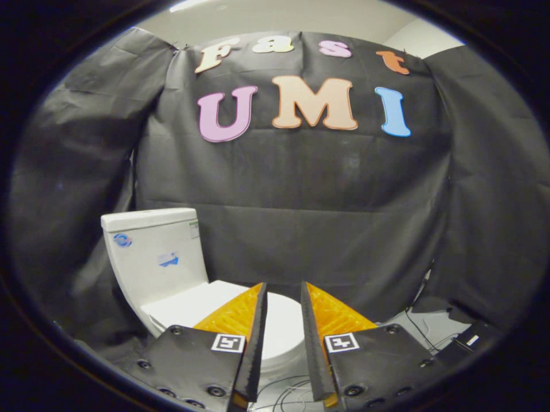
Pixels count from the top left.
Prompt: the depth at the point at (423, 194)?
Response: 25.4 inches, roughly.

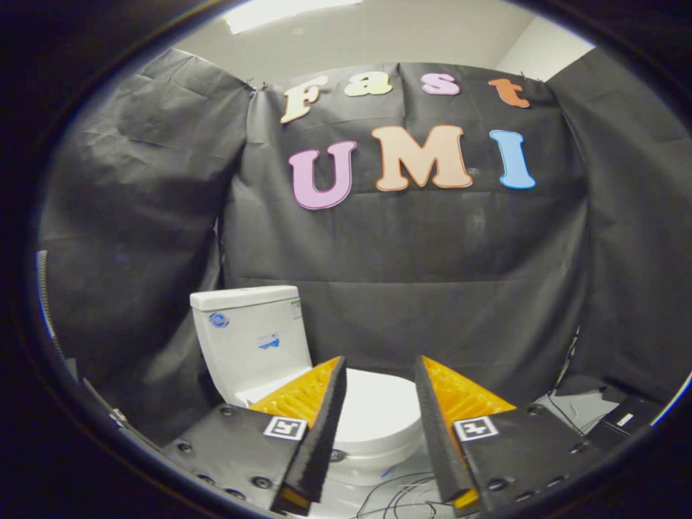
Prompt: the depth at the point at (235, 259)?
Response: 39.0 inches, roughly.

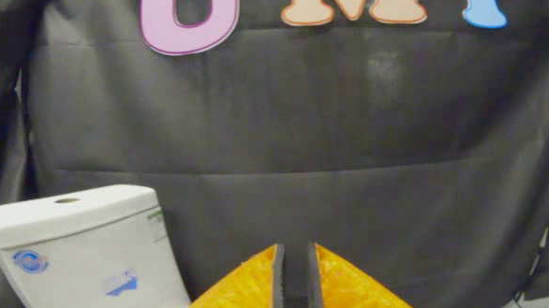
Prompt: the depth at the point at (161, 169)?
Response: 26.9 inches, roughly.

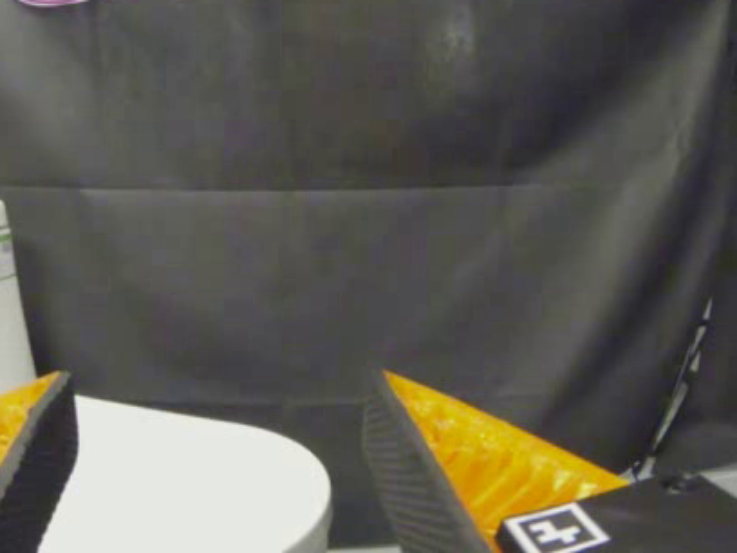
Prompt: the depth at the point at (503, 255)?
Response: 33.8 inches, roughly.

